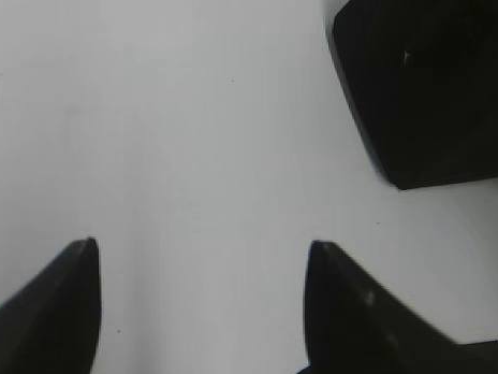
1. Does the bag near (444, 57) sit on the left-hand side of the gripper in this picture?
A. No
B. Yes
A
2. how far ahead of the gripper tips is the bag near (444, 57) along its axis
A. 0.057 m
B. 0.112 m
C. 0.427 m
D. 0.219 m
D
3. In the wrist camera's image, what's the vertical gap between the bag near (444, 57) and the gripper's pointing direction in metres?
0.006 m up
